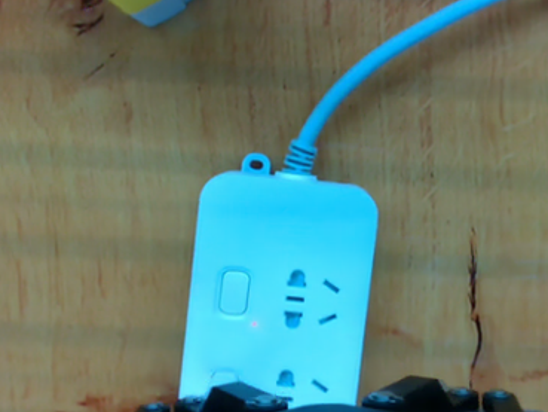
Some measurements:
Range to the power strip @ column 284, row 289? Use a full sentence.
Seen from the camera, the power strip @ column 284, row 289 lies at a depth of 10.9 inches.
camera to the spot at pixel column 245, row 231 distance pls
Use a full sentence.
The distance from the camera to the spot at pixel column 245, row 231 is 10.8 inches.
So how far away from us is the spot at pixel column 196, row 197 in this picture? Use a full sentence.
The range from the camera to the spot at pixel column 196, row 197 is 12.0 inches.
the depth at the spot at pixel column 103, row 397? Use a full sentence.
The spot at pixel column 103, row 397 is at a depth of 12.3 inches.
Estimate the camera's range to the spot at pixel column 386, row 76. Use a full sentence.
The spot at pixel column 386, row 76 sits 11.7 inches from the camera.
What's the z-distance of the spot at pixel column 126, row 49 from the camera? Use a full sentence.
Seen from the camera, the spot at pixel column 126, row 49 lies at a depth of 11.8 inches.
How far is the spot at pixel column 355, row 127 from me, looking through this camera? Use a full sentence.
In this image, the depth of the spot at pixel column 355, row 127 is roughly 11.8 inches.
What is the depth value of the spot at pixel column 495, row 136? Use a full sentence.
Along the camera's viewing axis, the spot at pixel column 495, row 136 is 11.6 inches out.
